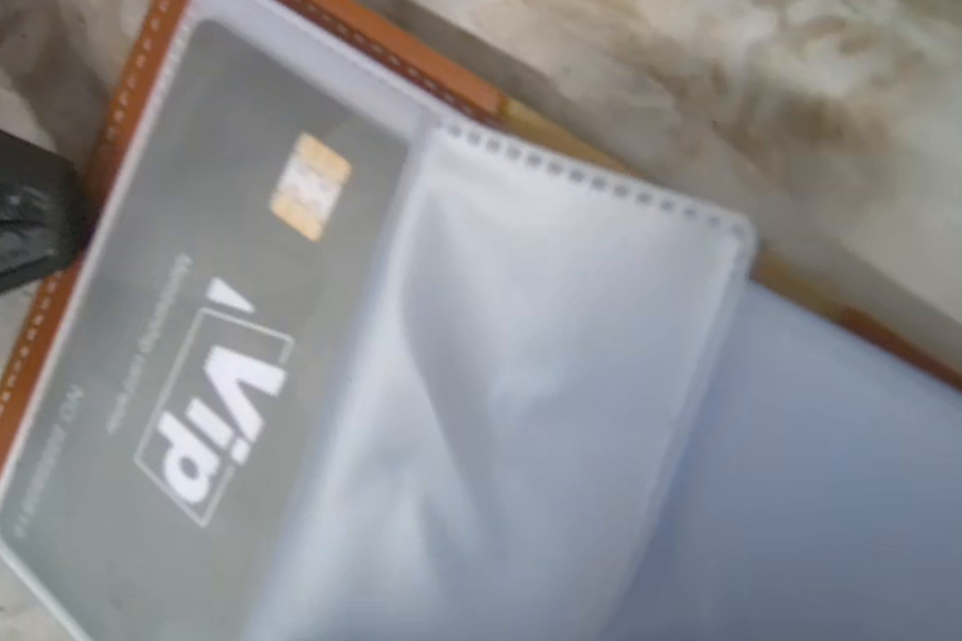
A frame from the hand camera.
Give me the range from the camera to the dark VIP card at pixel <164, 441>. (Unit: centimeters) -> 12.2 cm or so.
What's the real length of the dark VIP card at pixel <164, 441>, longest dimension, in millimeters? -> 86 mm or so.
